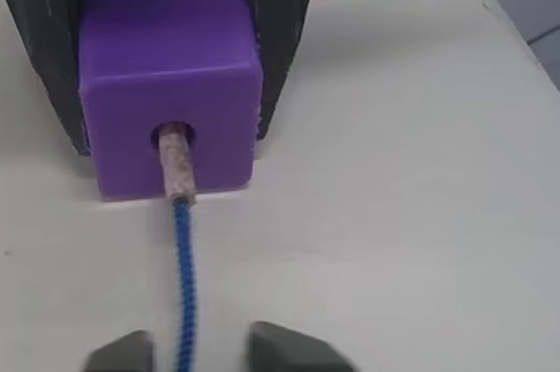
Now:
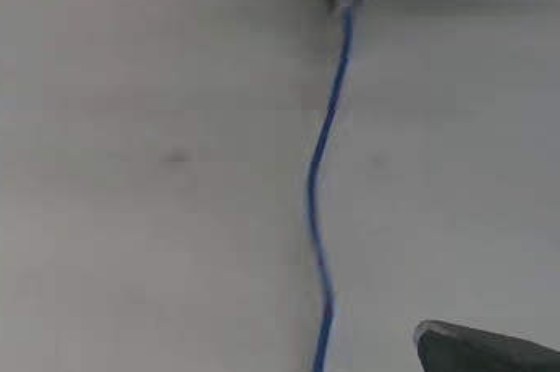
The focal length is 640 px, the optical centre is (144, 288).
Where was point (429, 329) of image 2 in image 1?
on the gripper
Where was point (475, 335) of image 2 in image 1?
on the gripper
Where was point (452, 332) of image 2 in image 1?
on the gripper
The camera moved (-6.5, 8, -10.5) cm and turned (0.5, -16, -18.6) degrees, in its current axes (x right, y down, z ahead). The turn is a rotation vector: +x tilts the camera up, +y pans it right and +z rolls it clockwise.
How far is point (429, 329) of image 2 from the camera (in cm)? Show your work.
Match in image 1: it moves with the camera, so can't triangulate
Depth ≈ 10.0 cm
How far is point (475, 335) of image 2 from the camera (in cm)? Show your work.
Match in image 1: it moves with the camera, so can't triangulate
Depth ≈ 8.9 cm
